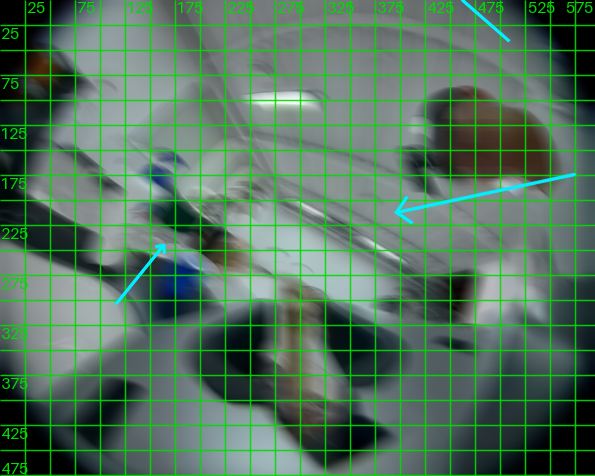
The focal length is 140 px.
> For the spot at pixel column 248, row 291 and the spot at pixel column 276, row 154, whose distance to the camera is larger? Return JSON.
{"estimate": "spot at pixel column 276, row 154"}
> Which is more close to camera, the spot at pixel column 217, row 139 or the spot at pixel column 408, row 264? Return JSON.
{"estimate": "spot at pixel column 217, row 139"}
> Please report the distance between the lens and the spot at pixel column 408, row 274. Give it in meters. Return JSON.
{"estimate_m": 3.71}
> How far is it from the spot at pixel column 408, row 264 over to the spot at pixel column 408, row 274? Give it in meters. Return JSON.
{"estimate_m": 0.62}
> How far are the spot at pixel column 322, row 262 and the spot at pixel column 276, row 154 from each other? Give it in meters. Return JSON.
{"estimate_m": 3.48}
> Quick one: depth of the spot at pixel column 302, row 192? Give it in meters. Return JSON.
{"estimate_m": 4.15}
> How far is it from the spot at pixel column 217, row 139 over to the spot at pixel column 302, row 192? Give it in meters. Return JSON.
{"estimate_m": 2.69}
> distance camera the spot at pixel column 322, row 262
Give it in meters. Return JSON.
{"estimate_m": 4.49}
